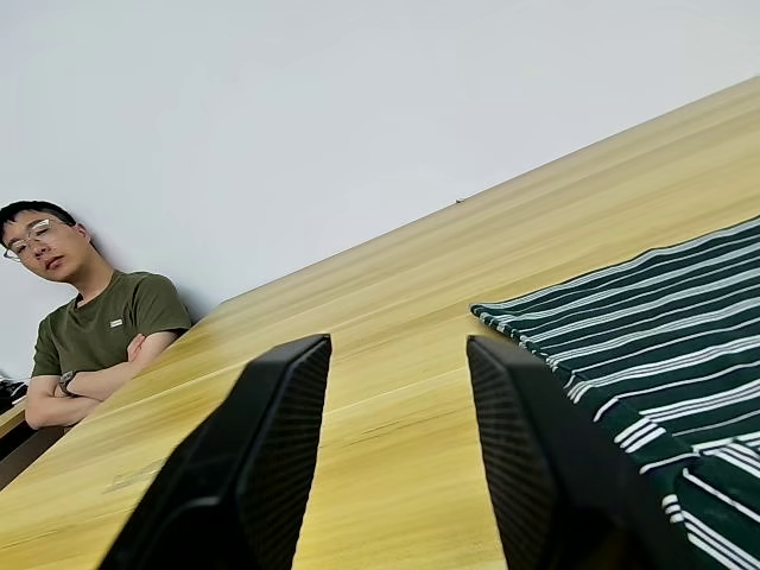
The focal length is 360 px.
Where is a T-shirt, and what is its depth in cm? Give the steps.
Pixel: (88, 337)
Edge pixels: (35, 360), (174, 288)
Size in pixels = sqrt((174 - 35)^2 + (360 - 288)^2) = 157 px
True size: about 39.0 cm
Depth = focal length * true size / size in pixels = 360 * 39.0 / 157 = 89.4 cm
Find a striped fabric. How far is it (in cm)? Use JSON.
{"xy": [650, 337], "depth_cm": 23.7}
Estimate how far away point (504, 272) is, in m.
0.429
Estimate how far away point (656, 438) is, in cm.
17.5
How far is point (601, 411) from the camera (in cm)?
19.6
